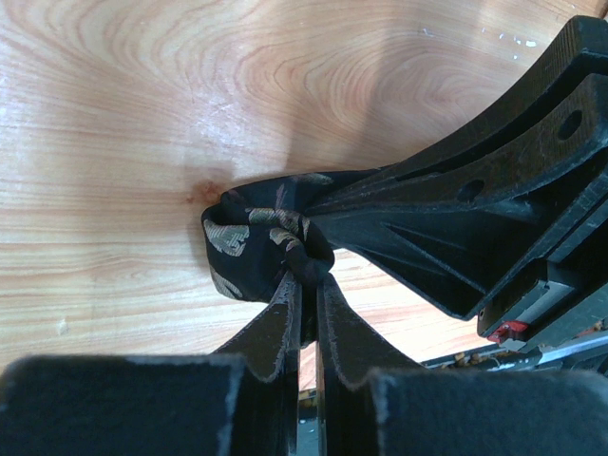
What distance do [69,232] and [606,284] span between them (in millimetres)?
172

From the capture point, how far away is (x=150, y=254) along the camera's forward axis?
0.543 feet

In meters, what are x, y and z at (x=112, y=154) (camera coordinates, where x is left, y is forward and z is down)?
(0.068, 0.146, -0.026)

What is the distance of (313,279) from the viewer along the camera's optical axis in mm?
127

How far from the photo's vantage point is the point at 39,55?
12.7cm

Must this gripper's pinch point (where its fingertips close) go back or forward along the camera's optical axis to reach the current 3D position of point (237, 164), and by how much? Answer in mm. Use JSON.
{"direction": "forward", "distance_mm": 20}

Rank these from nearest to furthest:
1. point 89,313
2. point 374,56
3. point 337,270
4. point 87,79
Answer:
point 87,79, point 89,313, point 374,56, point 337,270

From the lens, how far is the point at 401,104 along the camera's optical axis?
0.652ft

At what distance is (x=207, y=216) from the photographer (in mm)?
166

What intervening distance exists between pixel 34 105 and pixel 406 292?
20.6 centimetres

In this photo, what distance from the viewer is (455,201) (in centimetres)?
12.7

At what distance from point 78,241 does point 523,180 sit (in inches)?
5.83

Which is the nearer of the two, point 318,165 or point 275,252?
point 275,252

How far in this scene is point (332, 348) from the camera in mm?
81

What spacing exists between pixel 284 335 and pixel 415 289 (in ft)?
0.321

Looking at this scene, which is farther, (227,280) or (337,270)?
(337,270)

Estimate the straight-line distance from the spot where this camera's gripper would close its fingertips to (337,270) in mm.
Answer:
69

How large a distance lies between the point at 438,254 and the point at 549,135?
0.205 feet

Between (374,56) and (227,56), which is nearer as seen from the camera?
(227,56)

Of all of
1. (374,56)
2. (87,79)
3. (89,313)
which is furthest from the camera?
(374,56)

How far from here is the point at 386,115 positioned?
7.75 inches

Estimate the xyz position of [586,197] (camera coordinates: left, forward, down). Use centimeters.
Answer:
(-7.1, 10.0, -0.8)

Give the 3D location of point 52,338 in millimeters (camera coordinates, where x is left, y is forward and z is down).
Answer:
(97, 158, 43)

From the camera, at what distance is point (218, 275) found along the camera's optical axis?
0.174m

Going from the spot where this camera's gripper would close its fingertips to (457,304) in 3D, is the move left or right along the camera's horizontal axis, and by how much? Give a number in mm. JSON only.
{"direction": "right", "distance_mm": 59}

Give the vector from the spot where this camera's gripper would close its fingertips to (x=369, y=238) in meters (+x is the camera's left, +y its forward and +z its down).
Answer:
(-0.025, 0.021, -0.014)

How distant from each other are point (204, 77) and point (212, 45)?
0.038 ft
